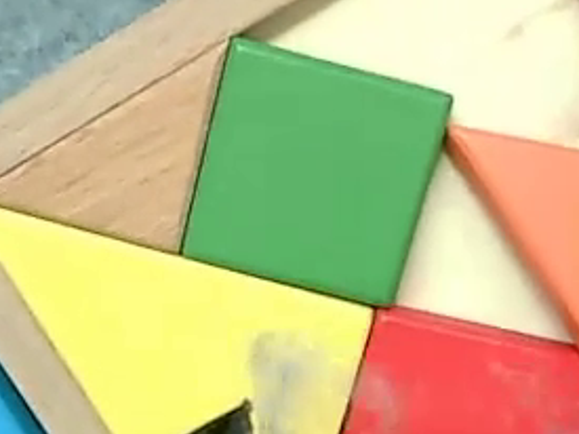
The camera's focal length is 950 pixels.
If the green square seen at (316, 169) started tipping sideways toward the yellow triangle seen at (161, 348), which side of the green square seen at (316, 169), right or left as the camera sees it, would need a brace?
left
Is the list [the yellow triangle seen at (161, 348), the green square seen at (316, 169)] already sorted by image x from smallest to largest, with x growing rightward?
yes
